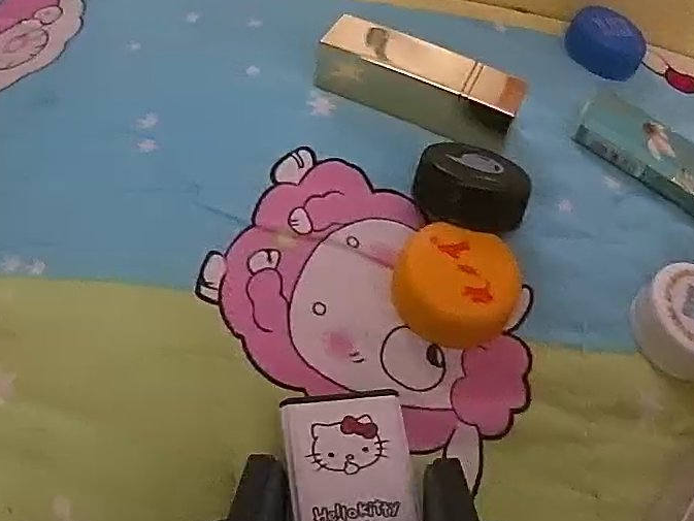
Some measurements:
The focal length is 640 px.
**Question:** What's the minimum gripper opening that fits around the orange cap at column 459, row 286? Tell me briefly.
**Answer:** Width-wise, the orange cap at column 459, row 286 comes in at 2.9 cm.

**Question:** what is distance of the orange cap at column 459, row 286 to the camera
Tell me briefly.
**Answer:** Measured from the camera, the orange cap at column 459, row 286 is 14.3 cm away.

